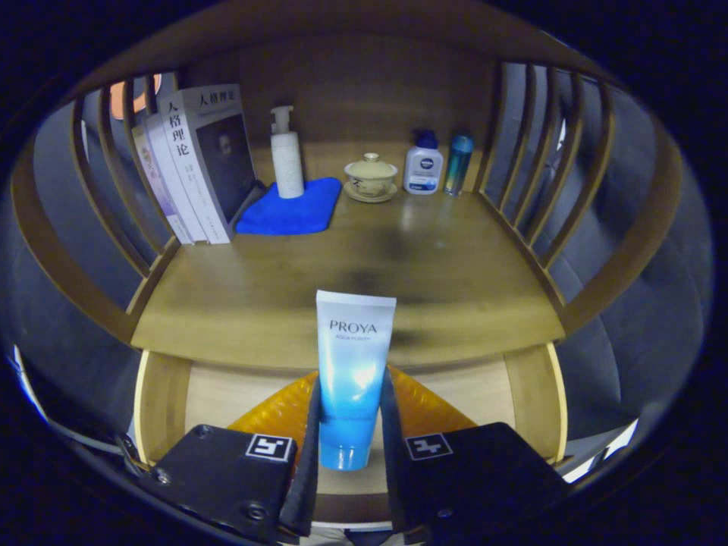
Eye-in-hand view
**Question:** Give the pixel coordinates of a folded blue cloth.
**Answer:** <293, 205>

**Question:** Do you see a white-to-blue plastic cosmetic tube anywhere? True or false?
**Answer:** True.

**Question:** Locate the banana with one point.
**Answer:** No banana in view.

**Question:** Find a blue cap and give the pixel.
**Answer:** <425, 138>

